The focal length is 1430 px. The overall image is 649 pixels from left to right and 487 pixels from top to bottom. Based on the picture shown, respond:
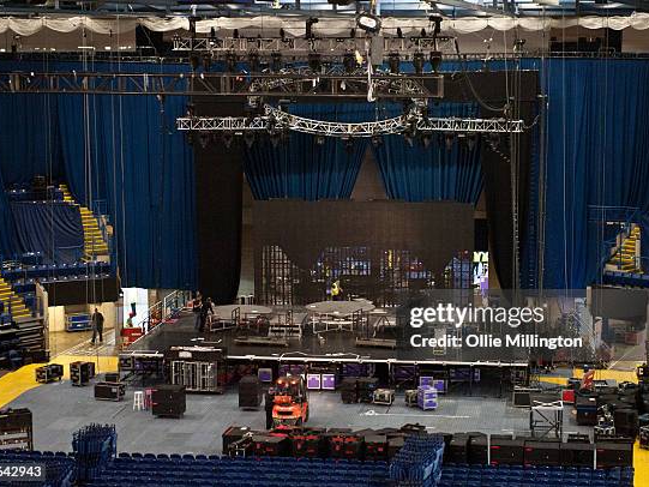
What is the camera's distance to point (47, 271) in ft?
119

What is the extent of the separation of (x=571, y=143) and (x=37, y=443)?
54.9 feet

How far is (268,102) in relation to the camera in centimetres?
3629

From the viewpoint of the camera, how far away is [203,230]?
37919mm

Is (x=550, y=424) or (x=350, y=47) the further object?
(x=350, y=47)

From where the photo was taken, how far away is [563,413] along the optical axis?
27.7 meters

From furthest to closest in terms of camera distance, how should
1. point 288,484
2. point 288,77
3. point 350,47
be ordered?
point 350,47
point 288,77
point 288,484

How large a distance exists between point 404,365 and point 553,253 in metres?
8.38

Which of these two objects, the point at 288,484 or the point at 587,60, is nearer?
the point at 288,484

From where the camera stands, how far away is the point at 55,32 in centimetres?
3912

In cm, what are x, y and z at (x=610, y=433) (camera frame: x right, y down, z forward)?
(511, 341, 2564)

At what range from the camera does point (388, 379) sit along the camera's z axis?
30.4m

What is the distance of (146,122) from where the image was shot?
38738mm

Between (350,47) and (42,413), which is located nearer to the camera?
(42,413)

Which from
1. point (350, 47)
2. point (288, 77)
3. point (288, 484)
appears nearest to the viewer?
point (288, 484)

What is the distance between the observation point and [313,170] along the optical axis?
127 ft

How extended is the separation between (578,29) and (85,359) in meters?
15.5

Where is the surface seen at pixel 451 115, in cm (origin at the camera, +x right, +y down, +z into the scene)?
(332, -333, 3733)

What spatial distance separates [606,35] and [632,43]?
6.51 ft

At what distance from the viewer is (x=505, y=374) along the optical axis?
3013cm

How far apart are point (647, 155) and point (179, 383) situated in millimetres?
14261

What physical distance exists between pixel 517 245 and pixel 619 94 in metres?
4.69

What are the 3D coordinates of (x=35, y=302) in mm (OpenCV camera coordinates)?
(-7039, 1446, 34901)
